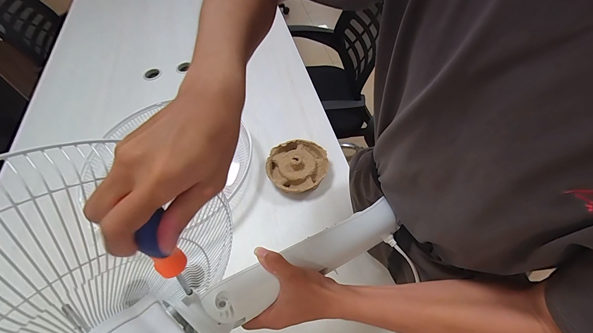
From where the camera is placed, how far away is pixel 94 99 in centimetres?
141.2

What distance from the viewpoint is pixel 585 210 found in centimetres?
19.5

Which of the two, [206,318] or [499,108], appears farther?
[206,318]

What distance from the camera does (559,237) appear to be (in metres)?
0.220

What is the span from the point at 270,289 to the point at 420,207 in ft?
0.719

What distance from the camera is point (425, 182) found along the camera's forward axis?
34.1 centimetres

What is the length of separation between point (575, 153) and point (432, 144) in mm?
123

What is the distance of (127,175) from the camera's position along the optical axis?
7.63 inches

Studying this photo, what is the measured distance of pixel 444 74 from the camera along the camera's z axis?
9.79 inches

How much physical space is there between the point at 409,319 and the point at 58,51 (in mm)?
1635

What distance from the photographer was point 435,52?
0.260m

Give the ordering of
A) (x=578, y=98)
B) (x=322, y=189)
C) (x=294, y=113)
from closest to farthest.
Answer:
(x=578, y=98), (x=322, y=189), (x=294, y=113)

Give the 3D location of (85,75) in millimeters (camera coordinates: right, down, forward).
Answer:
(-1016, -438, 1361)

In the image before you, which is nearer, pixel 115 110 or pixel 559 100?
pixel 559 100

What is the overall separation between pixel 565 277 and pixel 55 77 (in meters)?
1.706

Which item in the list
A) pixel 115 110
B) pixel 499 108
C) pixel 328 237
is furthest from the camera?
pixel 115 110

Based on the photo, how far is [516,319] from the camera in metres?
0.292

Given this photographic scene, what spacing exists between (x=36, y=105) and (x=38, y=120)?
6.2cm

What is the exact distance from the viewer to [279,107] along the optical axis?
0.982 meters

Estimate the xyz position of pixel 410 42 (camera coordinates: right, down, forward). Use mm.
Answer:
(114, -124, 283)

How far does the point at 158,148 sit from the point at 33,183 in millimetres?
98

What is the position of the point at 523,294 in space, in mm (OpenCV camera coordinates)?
(248, 140, 309)
